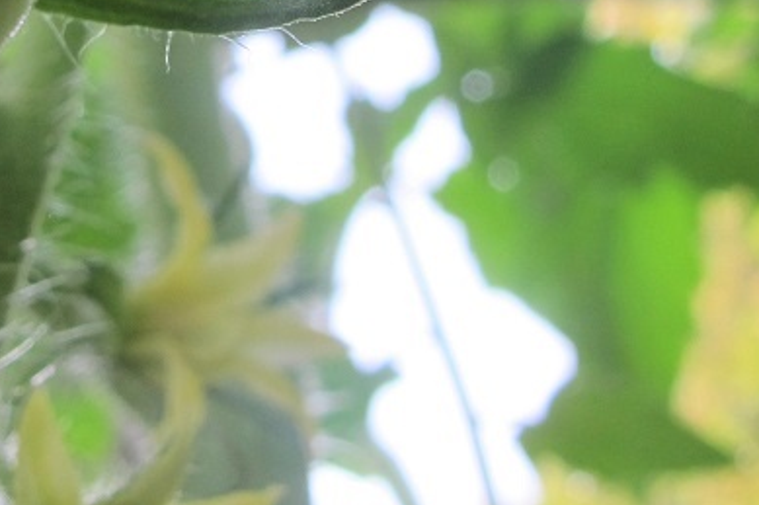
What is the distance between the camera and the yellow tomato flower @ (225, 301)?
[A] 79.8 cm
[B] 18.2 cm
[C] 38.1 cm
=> [B]
